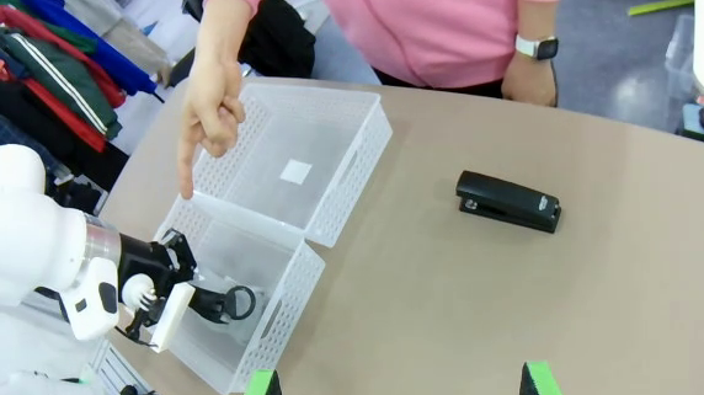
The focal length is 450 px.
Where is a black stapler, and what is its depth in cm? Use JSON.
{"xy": [507, 199], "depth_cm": 46.7}
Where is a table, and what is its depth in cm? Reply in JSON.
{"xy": [494, 316], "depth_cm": 47.1}
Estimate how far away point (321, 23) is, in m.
2.38
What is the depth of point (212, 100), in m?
0.42
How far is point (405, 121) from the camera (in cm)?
62.8
